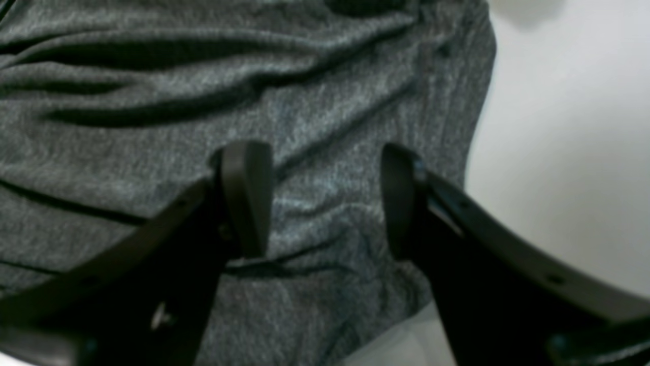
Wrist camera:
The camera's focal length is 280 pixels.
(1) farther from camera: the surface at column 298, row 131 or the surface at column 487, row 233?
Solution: The surface at column 298, row 131.
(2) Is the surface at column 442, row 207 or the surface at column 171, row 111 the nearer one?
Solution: The surface at column 442, row 207.
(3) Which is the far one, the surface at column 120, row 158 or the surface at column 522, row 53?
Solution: The surface at column 522, row 53.
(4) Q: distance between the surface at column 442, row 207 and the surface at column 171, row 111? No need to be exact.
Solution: 156 millimetres.
